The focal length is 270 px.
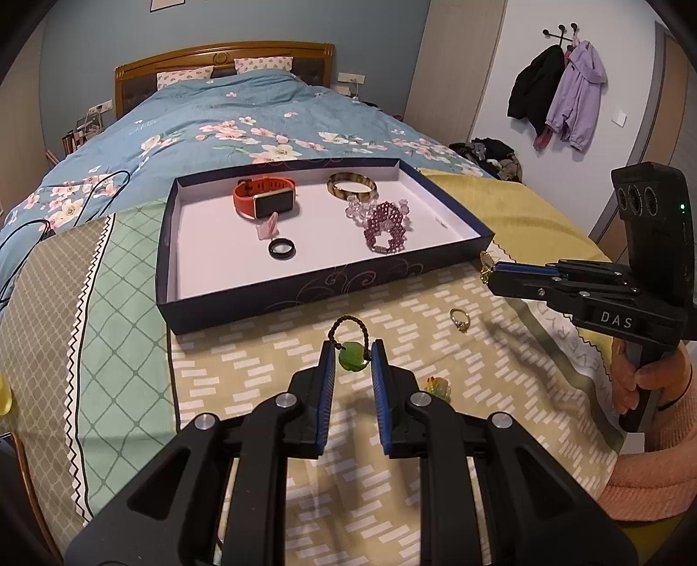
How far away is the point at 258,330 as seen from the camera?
167 millimetres

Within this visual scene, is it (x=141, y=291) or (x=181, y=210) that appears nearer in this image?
(x=141, y=291)

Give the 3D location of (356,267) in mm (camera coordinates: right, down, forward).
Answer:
(3, -9, 184)

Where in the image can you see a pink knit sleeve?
(653,483)

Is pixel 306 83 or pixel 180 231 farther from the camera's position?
pixel 306 83

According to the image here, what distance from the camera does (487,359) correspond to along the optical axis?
0.586 feet

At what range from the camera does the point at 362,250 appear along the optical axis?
0.24 m

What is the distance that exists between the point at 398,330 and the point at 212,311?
126 mm

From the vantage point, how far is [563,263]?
0.532 feet

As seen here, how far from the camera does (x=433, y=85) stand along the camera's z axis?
1886 mm

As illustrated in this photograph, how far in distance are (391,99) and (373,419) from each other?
283.4 cm

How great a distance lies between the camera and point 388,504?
102mm

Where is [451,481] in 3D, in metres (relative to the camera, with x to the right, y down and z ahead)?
(0.023, 0.046, 0.046)

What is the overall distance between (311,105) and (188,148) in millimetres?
888

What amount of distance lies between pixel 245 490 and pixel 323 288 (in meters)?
0.15

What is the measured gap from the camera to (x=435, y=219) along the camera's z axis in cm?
30.8

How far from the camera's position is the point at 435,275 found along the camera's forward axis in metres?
0.24

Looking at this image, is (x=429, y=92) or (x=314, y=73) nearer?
(x=314, y=73)
